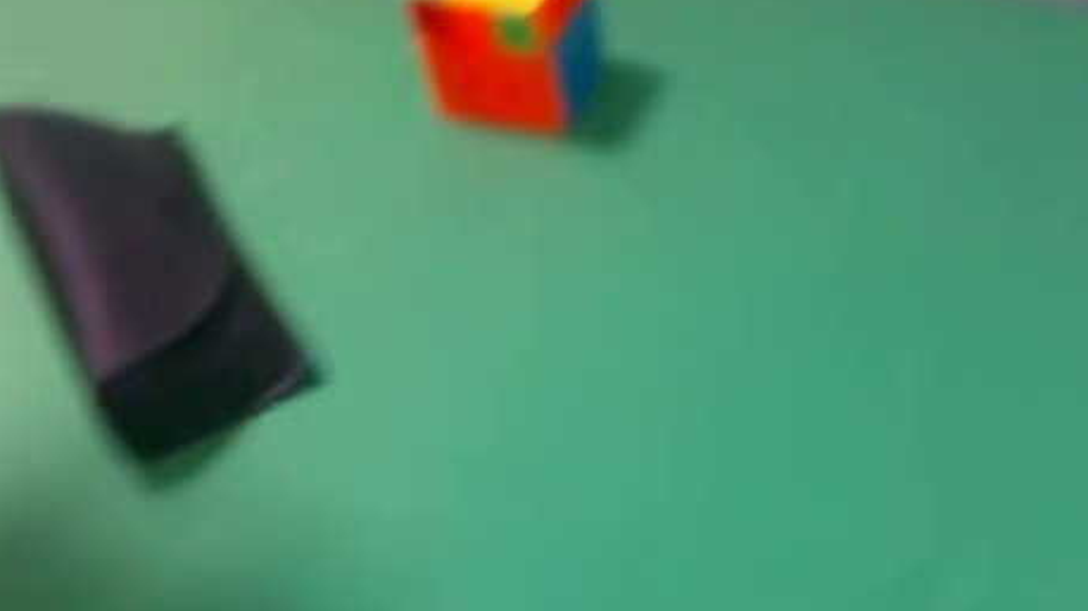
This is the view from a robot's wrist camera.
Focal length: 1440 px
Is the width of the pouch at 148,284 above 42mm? yep
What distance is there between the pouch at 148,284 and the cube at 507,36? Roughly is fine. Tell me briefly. Best guess: 170mm.
